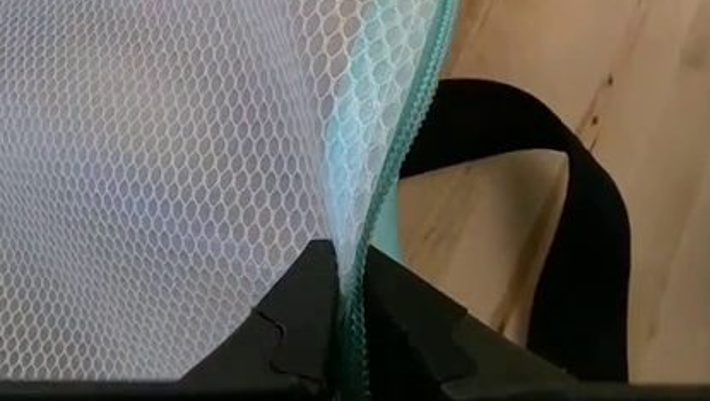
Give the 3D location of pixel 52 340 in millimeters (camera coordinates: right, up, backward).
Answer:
(-105, -48, -183)

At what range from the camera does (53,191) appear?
0.186m

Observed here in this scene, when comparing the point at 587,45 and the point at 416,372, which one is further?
the point at 587,45

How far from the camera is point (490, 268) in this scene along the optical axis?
0.955ft

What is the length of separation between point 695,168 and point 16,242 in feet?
1.201

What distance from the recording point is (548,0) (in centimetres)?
31.6

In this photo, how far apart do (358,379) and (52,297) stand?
14.2cm

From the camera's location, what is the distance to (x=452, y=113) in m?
0.278

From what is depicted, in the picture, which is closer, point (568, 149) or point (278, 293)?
point (278, 293)

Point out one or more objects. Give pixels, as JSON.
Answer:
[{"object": "mesh pouch", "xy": [82, 110]}]

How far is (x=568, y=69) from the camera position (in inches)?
12.57

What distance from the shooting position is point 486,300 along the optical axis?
0.290 m

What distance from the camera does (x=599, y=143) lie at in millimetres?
325

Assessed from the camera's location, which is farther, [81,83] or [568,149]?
[568,149]

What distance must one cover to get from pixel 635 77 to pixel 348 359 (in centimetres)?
31.2

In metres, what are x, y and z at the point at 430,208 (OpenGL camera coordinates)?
(0.036, -0.003, -0.279)

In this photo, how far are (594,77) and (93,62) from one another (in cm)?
26.8

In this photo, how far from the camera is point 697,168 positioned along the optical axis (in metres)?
0.354
